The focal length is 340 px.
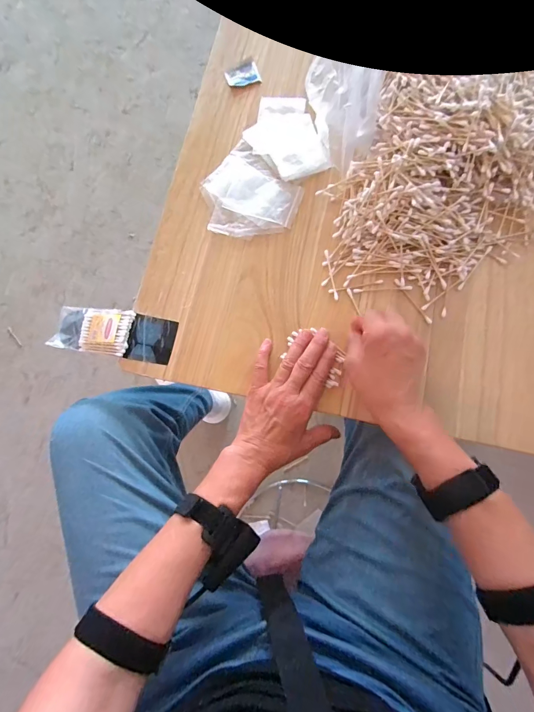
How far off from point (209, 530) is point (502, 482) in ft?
2.962

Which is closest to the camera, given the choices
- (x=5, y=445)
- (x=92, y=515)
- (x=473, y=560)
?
(x=473, y=560)

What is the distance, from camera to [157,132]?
44.68 inches

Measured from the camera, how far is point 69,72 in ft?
4.034

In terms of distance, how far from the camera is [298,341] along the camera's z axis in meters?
0.421

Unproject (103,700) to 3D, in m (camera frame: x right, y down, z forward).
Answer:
(-0.111, 0.234, 0.231)

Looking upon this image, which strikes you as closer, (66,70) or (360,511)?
(360,511)

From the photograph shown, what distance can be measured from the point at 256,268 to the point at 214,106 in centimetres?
28.1

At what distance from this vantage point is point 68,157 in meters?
1.138

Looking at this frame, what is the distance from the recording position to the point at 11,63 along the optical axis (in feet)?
4.047

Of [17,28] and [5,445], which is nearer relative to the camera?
[5,445]

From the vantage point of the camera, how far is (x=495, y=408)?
0.399 m

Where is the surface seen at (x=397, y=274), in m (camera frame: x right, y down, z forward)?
(0.168, -0.104, 0.436)

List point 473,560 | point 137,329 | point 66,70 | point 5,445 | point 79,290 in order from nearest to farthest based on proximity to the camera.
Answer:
1. point 473,560
2. point 137,329
3. point 5,445
4. point 79,290
5. point 66,70

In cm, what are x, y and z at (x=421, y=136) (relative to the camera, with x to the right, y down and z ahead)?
(19.4, -27.6, 42.6)

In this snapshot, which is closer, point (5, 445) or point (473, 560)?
point (473, 560)

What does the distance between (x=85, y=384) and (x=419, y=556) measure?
92.3 centimetres

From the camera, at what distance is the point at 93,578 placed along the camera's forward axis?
36.8 centimetres

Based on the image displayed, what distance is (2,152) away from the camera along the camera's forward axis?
1.163 meters

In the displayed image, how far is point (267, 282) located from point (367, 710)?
427 millimetres

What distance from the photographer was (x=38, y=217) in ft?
3.598

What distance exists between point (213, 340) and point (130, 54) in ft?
4.676

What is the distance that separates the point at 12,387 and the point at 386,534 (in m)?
1.044
